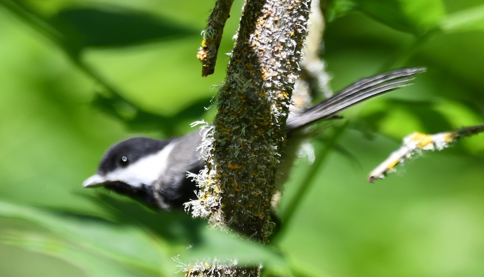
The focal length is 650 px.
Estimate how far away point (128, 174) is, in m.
0.243
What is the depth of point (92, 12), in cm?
20.1
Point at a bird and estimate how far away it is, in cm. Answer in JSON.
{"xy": [182, 154], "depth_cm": 22.7}
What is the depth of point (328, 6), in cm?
20.1
